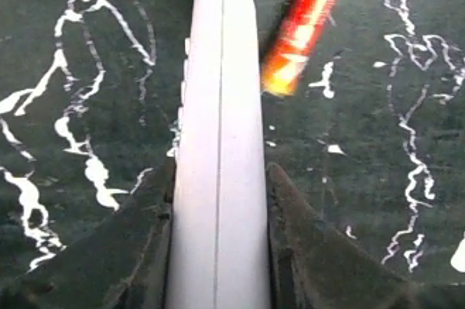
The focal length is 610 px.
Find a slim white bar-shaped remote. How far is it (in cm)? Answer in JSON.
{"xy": [218, 273], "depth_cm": 9.2}
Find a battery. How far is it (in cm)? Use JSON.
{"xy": [301, 26], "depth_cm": 19.9}
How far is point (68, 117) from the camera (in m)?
0.23
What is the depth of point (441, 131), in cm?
23.8
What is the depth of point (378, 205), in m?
0.26
